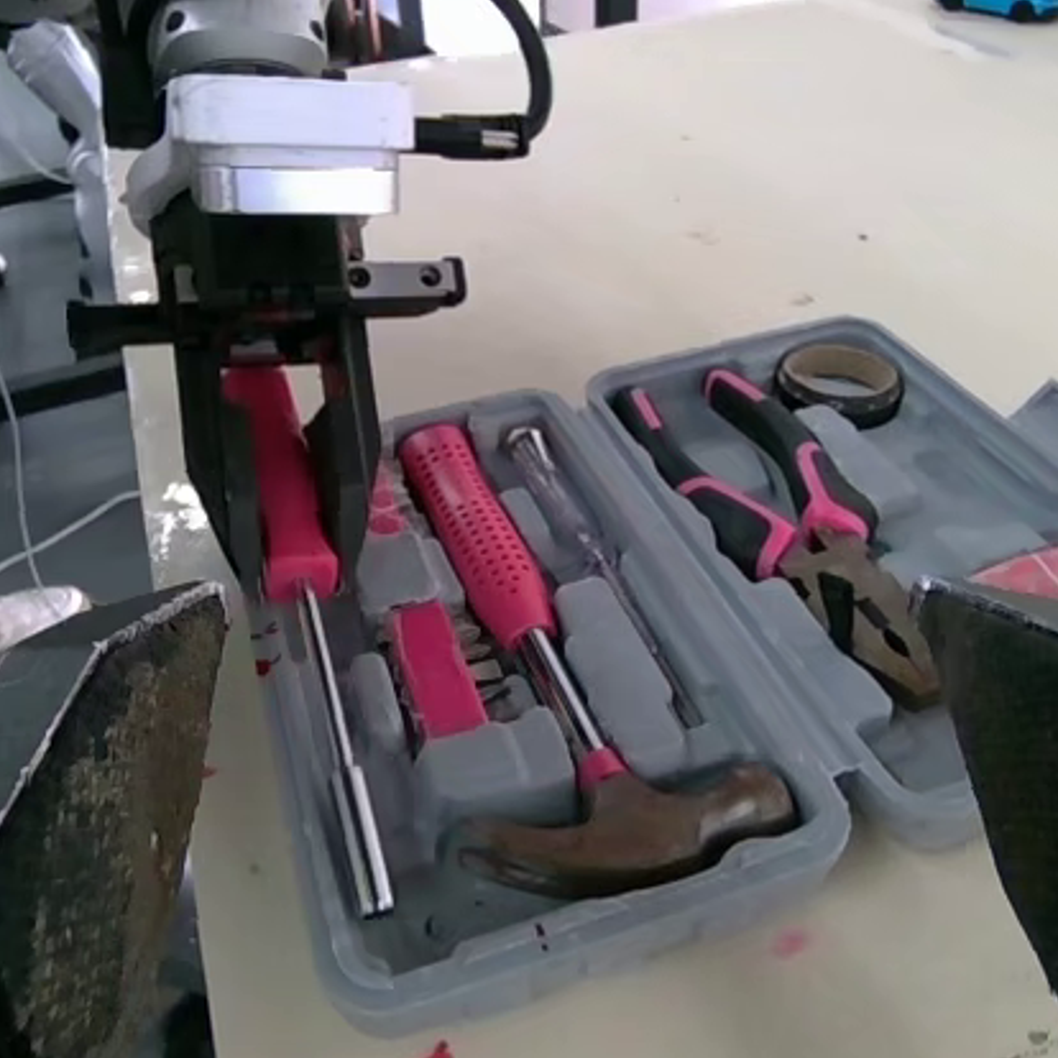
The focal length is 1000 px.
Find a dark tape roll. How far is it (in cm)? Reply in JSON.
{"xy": [870, 399], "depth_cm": 33.7}
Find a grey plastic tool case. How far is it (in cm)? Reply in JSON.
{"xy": [972, 489], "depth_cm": 30.6}
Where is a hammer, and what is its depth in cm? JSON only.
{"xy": [642, 839], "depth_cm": 22.2}
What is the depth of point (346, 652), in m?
0.28
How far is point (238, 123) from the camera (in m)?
0.20
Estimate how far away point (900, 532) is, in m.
0.30
